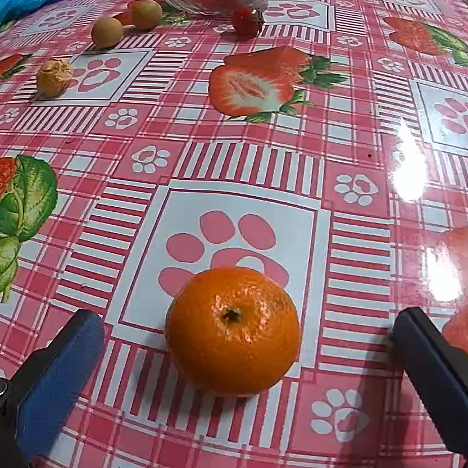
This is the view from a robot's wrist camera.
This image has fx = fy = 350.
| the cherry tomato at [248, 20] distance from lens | 22 cm |
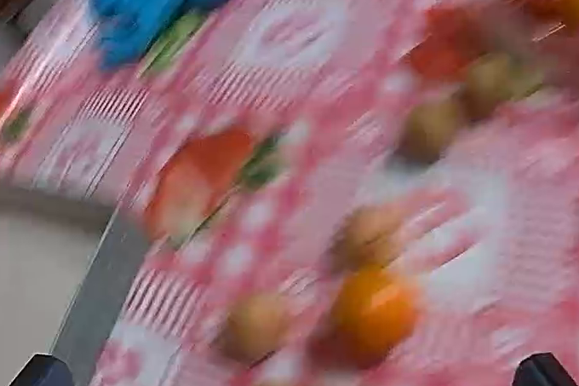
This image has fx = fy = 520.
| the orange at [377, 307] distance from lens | 19 cm |
